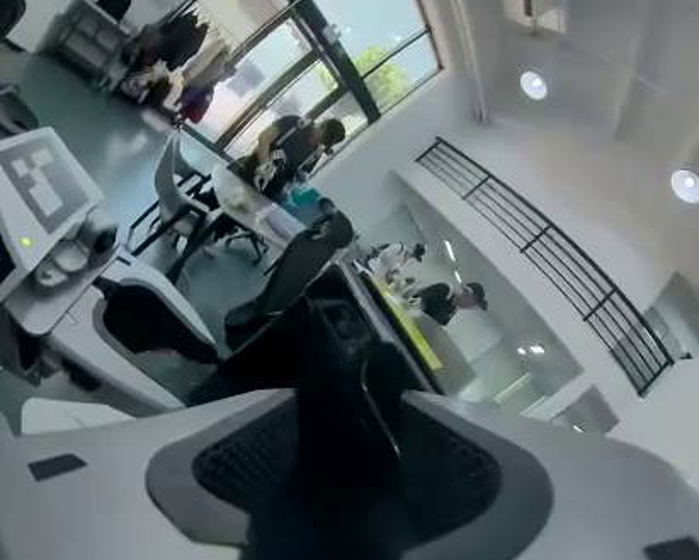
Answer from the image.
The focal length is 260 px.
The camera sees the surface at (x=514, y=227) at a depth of 4.06 m.
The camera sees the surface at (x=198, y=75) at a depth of 2.32 m.
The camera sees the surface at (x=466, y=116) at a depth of 4.99 m.
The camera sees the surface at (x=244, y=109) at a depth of 3.35 m.
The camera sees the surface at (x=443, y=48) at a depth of 3.59 m.
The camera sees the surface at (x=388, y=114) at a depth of 4.37 m.
